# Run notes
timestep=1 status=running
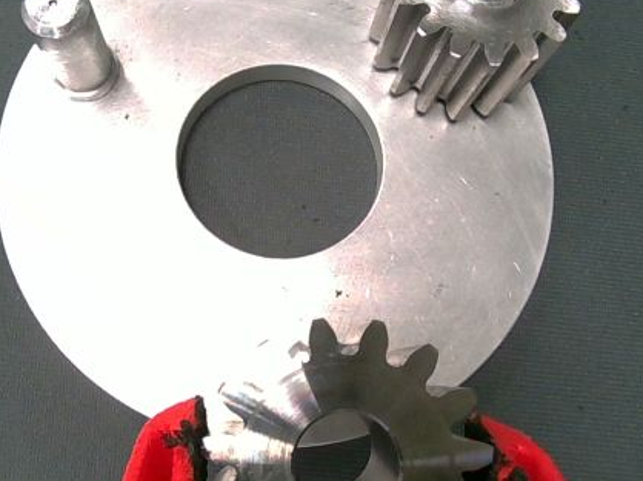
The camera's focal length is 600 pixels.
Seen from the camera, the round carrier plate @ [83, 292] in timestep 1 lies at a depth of 5.0 in.
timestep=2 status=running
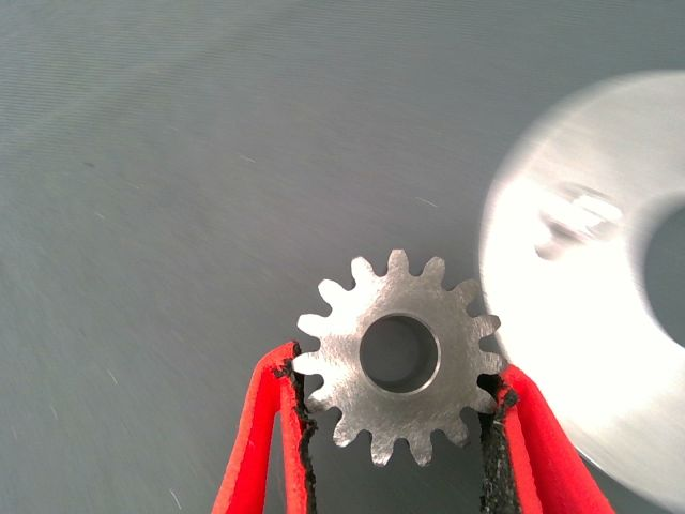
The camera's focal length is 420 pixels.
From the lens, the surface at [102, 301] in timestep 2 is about 5.2 in away.
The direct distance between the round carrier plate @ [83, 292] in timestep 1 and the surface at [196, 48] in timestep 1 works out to 2.5 in.
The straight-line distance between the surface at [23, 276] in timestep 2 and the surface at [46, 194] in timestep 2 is 1.1 in.
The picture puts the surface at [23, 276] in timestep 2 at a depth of 5.3 in.
